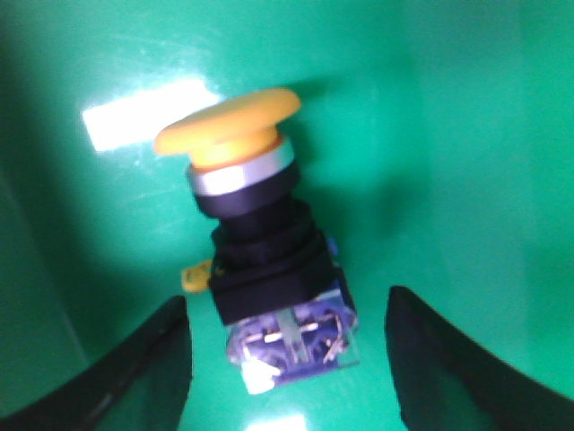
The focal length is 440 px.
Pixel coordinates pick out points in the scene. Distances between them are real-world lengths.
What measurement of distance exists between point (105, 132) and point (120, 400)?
9.0 cm

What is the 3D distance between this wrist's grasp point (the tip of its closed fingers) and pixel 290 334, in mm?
6

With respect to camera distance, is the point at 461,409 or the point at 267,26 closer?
the point at 461,409

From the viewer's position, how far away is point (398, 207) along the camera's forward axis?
146mm

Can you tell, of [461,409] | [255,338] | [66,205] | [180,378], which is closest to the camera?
[461,409]

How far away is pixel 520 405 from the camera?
6.5cm

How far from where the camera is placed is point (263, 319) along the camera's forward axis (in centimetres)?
11.9

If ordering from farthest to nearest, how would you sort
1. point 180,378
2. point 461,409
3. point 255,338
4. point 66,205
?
point 66,205, point 255,338, point 180,378, point 461,409

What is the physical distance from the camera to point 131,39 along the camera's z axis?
5.17 inches

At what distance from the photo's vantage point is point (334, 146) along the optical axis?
0.14m

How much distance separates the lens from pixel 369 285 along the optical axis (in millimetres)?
153

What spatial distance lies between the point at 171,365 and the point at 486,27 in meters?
0.13

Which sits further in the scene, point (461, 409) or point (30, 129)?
point (30, 129)

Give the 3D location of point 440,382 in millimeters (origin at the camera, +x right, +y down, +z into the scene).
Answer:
(27, 31, 78)

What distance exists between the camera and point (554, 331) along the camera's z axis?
158 millimetres

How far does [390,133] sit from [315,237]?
0.145ft

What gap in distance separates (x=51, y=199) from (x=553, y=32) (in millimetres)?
162

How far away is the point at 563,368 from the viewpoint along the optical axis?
162 mm

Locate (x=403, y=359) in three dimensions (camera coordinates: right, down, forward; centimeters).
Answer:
(2.6, 3.4, 9.8)

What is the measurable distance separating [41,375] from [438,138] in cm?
13.9

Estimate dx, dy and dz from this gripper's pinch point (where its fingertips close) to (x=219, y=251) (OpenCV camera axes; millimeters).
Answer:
(-20, -19, 2)

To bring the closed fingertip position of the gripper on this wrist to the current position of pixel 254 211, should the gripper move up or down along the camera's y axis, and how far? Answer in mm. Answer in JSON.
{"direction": "up", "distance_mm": 30}

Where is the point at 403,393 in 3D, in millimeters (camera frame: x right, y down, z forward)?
(27, 42, 100)

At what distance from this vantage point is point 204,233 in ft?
0.48

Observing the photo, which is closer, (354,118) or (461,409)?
(461,409)

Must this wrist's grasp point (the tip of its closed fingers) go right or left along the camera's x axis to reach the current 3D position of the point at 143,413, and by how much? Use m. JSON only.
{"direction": "left", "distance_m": 0.027}

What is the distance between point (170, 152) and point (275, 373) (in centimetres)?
6.7
